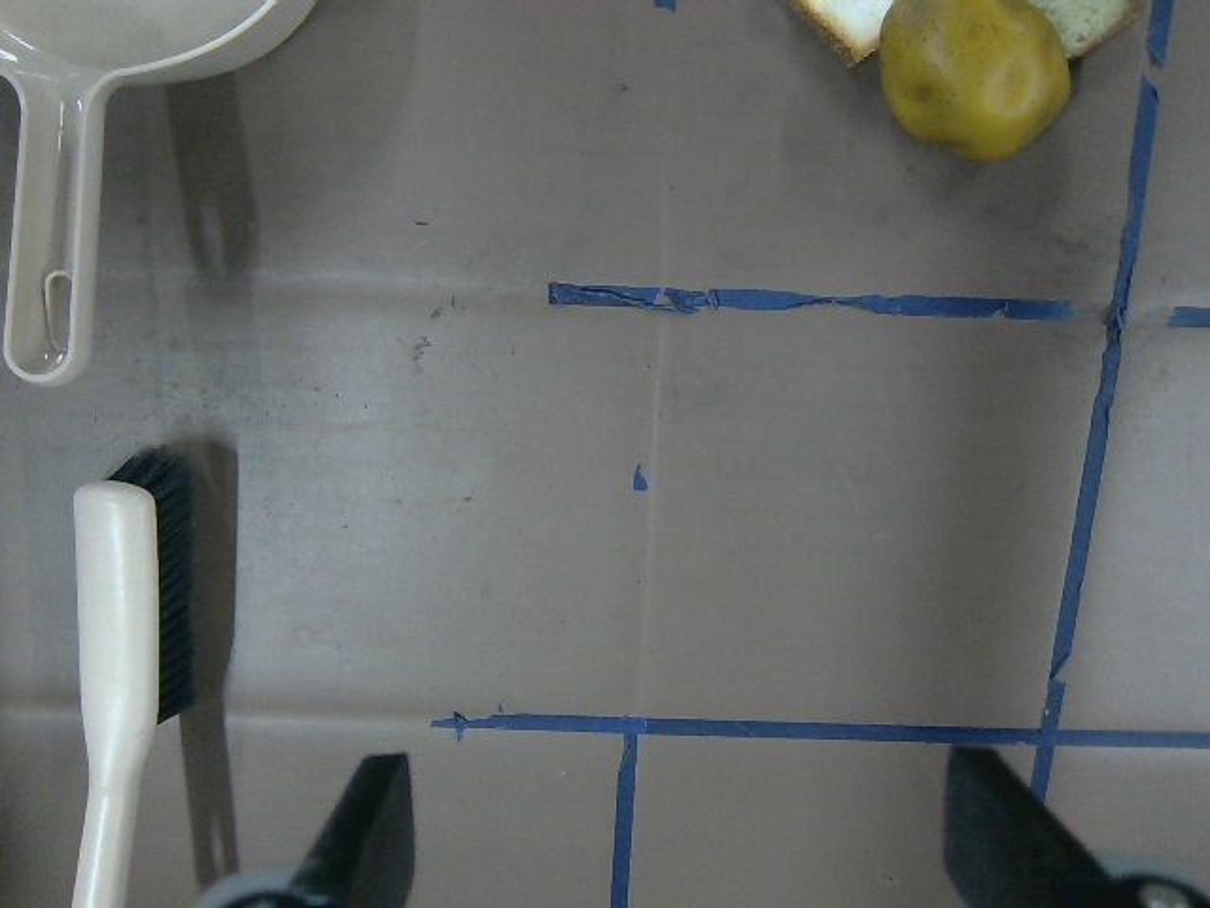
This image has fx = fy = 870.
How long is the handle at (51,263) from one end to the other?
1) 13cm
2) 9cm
1
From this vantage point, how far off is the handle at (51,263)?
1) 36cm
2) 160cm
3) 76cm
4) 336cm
1
